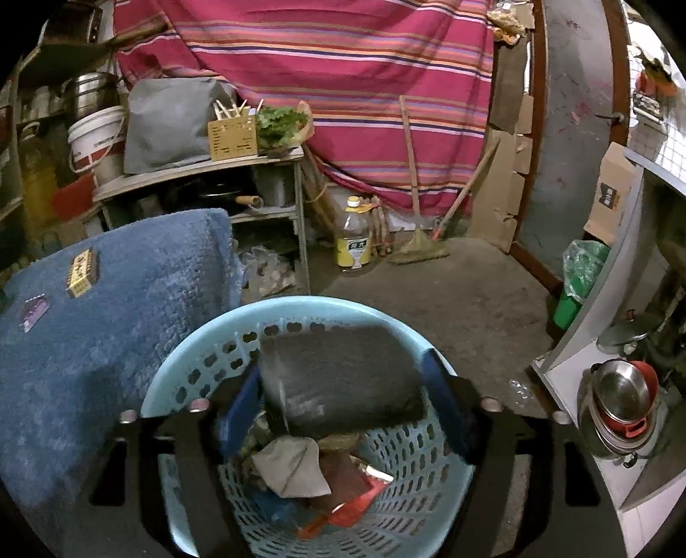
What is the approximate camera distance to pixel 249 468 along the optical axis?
0.233 m

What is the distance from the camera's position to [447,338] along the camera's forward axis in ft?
2.864

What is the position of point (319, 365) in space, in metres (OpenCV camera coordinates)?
(-0.010, 0.032, 0.100)

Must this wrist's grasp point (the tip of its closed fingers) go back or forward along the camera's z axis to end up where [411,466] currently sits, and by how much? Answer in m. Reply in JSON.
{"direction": "forward", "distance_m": 0.078}

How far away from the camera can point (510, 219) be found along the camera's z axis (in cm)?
126.5

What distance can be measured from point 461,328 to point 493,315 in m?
0.188

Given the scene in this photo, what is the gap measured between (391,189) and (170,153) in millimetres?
997

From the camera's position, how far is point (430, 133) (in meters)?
1.110

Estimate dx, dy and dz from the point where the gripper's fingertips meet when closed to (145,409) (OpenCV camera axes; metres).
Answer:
(-0.147, 0.057, 0.006)

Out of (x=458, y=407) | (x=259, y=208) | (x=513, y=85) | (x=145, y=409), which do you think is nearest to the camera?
(x=458, y=407)

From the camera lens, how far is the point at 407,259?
123.1 cm

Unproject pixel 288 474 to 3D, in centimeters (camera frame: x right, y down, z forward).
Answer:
(-6.2, 21.3, 23.2)

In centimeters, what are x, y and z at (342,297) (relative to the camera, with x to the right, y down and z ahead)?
(-0.8, 5.9, 104.2)

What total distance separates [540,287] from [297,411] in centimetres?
146.2

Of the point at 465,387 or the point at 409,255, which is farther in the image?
the point at 409,255

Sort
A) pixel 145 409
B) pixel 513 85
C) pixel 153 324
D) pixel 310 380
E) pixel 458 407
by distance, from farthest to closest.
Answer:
1. pixel 513 85
2. pixel 153 324
3. pixel 145 409
4. pixel 310 380
5. pixel 458 407

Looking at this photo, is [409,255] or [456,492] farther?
[409,255]

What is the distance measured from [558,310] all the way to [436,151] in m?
0.940

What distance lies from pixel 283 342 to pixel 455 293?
3.575ft

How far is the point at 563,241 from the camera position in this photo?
3.153 feet

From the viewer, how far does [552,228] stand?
101.5 cm

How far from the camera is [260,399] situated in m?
0.096

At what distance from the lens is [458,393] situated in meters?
0.077

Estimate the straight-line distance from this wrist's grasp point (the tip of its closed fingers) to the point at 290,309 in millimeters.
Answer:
130

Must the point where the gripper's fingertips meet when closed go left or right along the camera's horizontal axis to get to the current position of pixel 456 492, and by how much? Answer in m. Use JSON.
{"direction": "right", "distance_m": 0.069}

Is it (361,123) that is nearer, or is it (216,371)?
(216,371)

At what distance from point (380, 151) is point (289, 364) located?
48.64 inches
